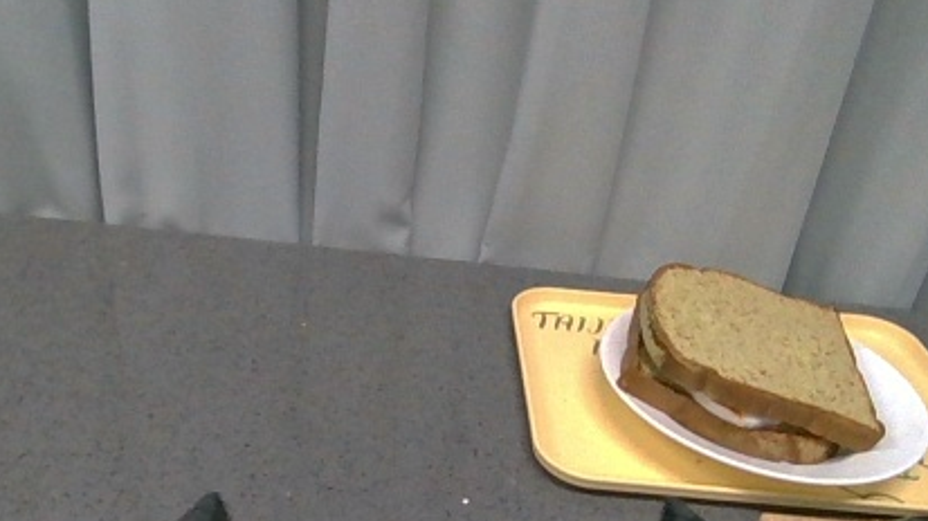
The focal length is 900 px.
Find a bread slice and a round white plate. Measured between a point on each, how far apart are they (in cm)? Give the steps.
Bread slice: pixel (767, 353), depth ≈ 54.0 cm
Round white plate: pixel (902, 409), depth ≈ 57.2 cm
Offset in the image plane ≈ 10.8 cm
Depth offset = 57.2 − 54.0 = 3.2 cm
Distance = √(offset in the image plane² + depth offset²) = √(10.8² + 3.2²) = 11.3 cm
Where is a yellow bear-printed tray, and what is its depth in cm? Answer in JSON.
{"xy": [592, 443], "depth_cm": 56.5}
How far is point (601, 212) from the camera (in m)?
0.727
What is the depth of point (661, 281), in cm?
56.9
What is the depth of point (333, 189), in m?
0.742
